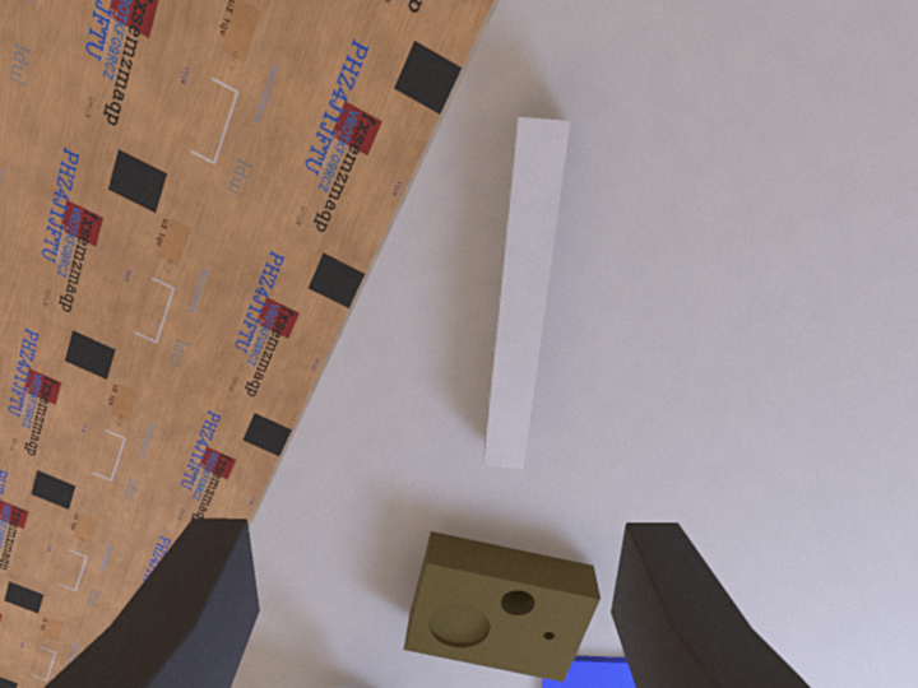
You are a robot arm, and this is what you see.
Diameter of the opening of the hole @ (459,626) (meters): 0.03 metres
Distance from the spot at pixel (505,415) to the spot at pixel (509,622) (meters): 0.13 metres
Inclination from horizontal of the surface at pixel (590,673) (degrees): 0°
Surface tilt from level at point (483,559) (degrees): 90°
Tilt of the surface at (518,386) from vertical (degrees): 90°
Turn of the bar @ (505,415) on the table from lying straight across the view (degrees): 86°
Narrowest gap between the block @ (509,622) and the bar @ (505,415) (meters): 0.07 metres
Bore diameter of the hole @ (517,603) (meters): 0.02 metres
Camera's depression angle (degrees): 66°
